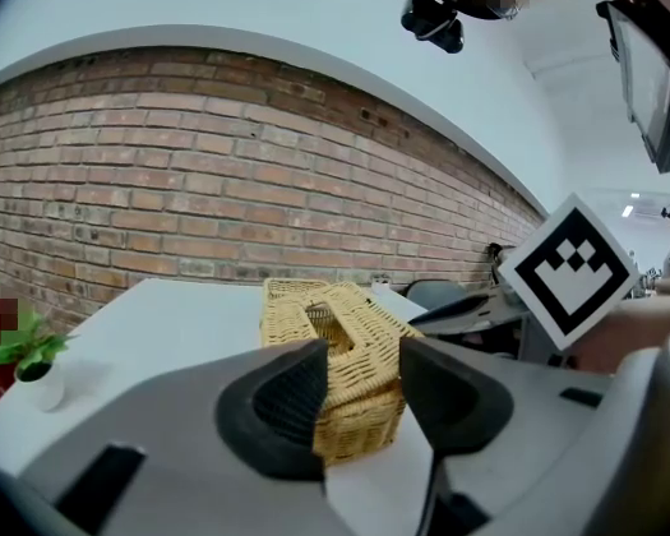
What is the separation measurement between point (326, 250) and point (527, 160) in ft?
4.659

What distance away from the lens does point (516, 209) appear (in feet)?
3.298

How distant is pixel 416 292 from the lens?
69.7cm

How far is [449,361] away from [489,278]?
1341 millimetres

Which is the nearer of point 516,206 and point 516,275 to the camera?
point 516,275

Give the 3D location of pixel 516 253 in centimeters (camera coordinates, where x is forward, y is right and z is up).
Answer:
(7.8, 9.8, 0.6)

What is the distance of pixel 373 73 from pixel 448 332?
2.074 ft

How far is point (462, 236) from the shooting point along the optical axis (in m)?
0.819

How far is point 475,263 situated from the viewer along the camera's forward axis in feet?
2.990

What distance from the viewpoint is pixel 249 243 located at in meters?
0.521

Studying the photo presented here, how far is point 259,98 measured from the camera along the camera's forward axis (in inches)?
16.43

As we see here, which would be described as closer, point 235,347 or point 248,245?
point 235,347

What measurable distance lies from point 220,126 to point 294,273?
470 millimetres

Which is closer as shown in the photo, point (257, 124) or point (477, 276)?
point (257, 124)

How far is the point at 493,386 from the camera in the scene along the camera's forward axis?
0.043 metres

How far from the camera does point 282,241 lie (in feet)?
1.810

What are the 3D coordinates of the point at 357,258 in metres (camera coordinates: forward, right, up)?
(0.648, 0.077, 0.032)
